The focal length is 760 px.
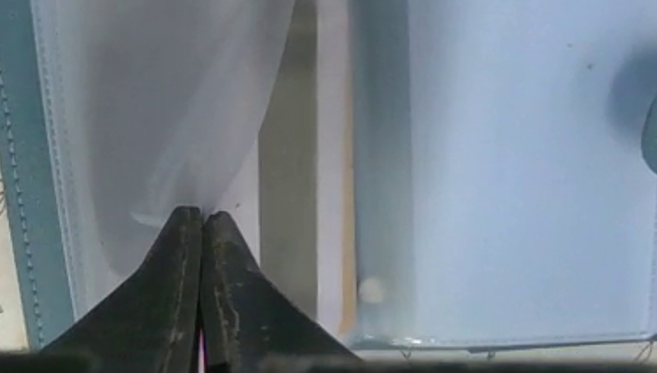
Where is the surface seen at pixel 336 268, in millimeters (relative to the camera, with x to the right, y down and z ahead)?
(1, 18, 173)

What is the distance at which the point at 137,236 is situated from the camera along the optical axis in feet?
0.534

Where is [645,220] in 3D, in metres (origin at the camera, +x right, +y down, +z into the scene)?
(0.067, 0.007, 0.176)

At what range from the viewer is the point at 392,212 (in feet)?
0.561

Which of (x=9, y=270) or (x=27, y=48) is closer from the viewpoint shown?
(x=27, y=48)

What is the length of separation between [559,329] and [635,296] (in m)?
0.018

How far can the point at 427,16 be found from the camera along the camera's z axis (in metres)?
0.160

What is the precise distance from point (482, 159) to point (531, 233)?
0.79 inches

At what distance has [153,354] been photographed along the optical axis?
78 millimetres

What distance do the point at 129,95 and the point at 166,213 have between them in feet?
0.087

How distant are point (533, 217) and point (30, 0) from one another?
0.386 ft

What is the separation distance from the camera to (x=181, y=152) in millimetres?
158

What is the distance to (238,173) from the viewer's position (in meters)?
0.161

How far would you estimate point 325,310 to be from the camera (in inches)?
6.91

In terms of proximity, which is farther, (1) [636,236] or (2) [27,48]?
(1) [636,236]

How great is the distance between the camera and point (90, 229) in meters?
0.164

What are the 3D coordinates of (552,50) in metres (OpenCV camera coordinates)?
(0.045, -0.028, 0.163)

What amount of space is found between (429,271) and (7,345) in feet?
0.337

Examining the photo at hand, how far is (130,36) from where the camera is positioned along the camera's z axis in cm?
15.2
